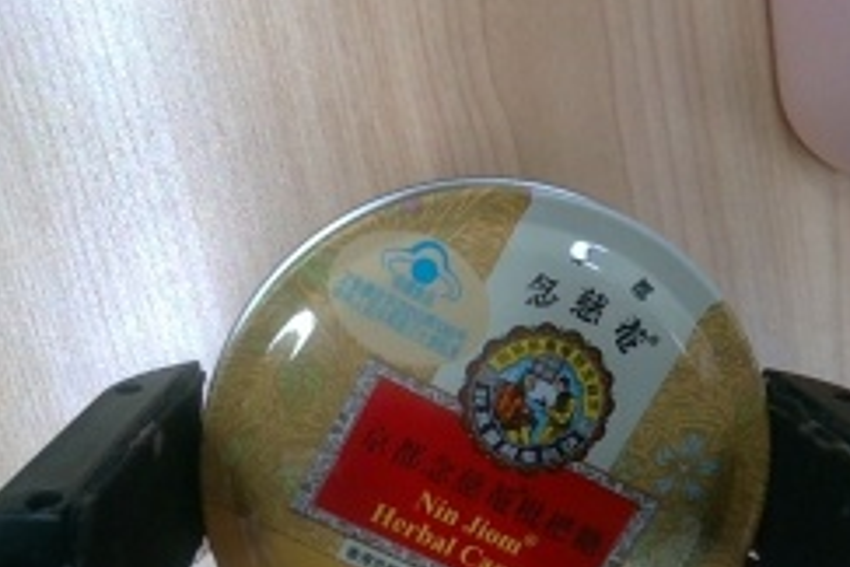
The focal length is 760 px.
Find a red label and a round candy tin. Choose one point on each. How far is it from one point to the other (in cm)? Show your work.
Red label: at (526, 530), depth ≈ 8.6 cm
Round candy tin: at (487, 425), depth ≈ 8.3 cm
Offset across the image ≈ 1.3 cm
Depth offset = 8.6 - 8.3 = 0.3 cm
Straight-line distance = sqrt(offset across the image^2 + depth offset^2) = sqrt(1.3^2 + 0.3^2) = 1.3 cm
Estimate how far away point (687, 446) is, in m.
0.084
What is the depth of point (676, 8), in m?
0.140
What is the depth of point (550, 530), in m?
0.086
